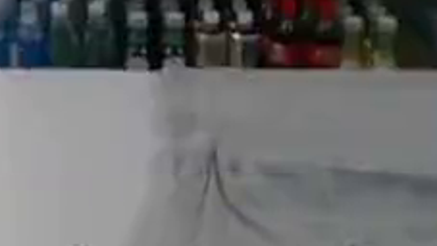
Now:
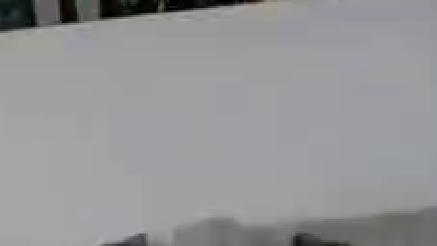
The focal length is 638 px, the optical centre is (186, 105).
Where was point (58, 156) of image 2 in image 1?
[108, 151]
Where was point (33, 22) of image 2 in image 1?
hidden
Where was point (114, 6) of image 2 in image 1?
hidden
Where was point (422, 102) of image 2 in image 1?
[401, 153]
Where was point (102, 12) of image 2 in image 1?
hidden
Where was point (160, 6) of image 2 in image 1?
hidden
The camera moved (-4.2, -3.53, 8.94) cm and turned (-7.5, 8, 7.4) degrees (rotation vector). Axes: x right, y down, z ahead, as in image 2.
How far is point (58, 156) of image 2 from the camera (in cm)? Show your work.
Same point in image 1: (108, 151)
Lens distortion: small
With the camera's turn undone = (108, 151) rotated by (7.5, -8, -7.4) degrees = (17, 83)
Shift in y = 83 − 156 = -73 px
Pixels from centre = 83 − 105 = -22 px
Depth = (focal length × move down − pixels from centre × move ahead) / shift = (638 × (-3.53) − (-22) × 8.94) / (-73) = (-2252.14 − (-196.68)) / (-73) = -2055.46 / (-73) = 28.2 cm
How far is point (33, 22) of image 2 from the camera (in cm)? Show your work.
Same point in image 1: hidden, so can't triangulate
Estimated depth ≈ 118.8 cm
